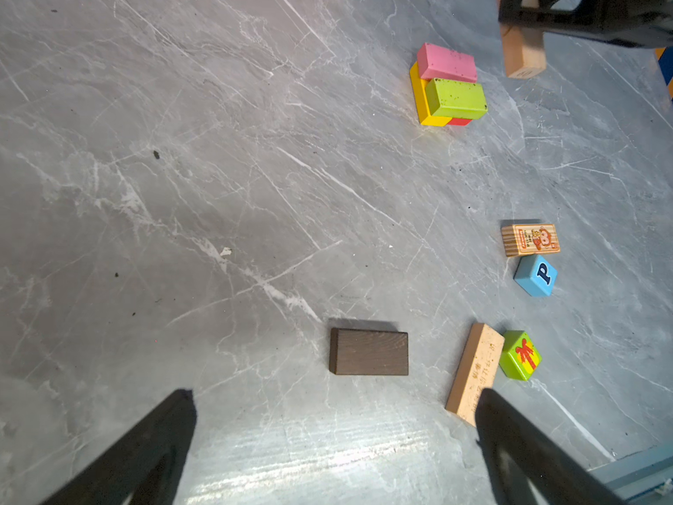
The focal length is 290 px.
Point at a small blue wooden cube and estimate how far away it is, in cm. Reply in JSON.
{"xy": [535, 275], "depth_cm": 28.3}
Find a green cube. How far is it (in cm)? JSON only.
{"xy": [454, 99], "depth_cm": 28.3}
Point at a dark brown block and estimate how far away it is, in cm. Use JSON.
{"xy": [364, 351], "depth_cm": 21.7}
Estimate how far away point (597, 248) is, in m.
0.35
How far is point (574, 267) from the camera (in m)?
0.33
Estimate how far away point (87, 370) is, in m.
0.17
